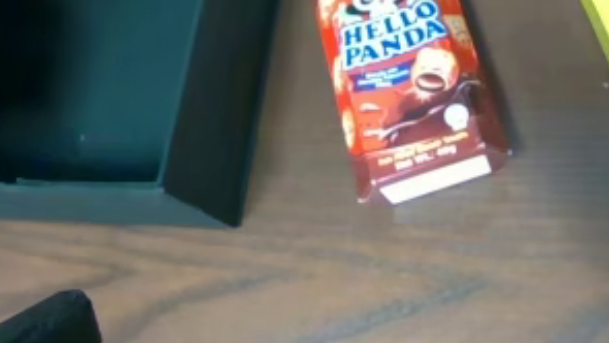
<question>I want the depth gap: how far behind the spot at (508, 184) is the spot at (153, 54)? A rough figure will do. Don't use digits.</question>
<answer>Four inches</answer>
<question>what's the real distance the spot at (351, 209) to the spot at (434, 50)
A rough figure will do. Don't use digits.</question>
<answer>Four inches</answer>
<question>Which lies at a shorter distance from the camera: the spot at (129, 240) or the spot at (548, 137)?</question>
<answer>The spot at (548, 137)</answer>
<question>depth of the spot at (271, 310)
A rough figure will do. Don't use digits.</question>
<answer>Fourteen inches</answer>
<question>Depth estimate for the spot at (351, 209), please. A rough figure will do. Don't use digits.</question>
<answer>Fourteen inches</answer>
